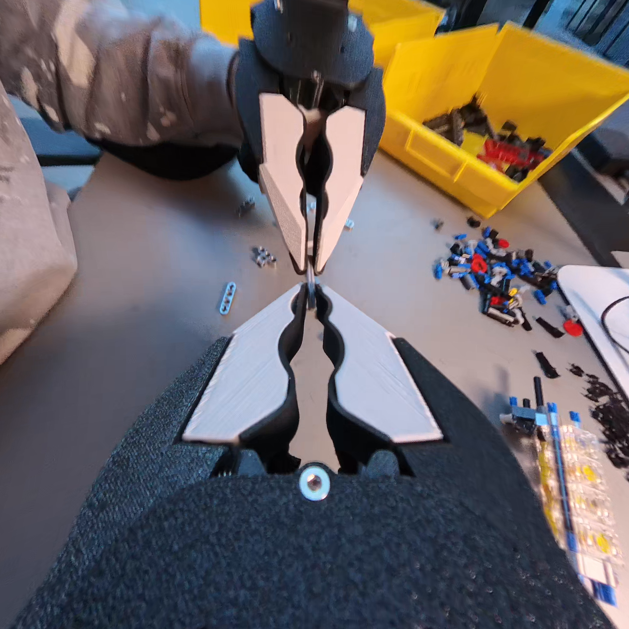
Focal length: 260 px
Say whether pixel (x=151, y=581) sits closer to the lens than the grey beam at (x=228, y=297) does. yes
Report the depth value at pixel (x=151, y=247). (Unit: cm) Maybe 24.8 cm.
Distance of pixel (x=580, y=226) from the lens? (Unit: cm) Around 34.5 cm.
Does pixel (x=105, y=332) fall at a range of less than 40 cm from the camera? yes
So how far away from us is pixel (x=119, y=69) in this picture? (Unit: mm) Pixel (x=119, y=69) sits about 254 mm away.
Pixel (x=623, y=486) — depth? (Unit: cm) Its depth is about 19.0 cm.
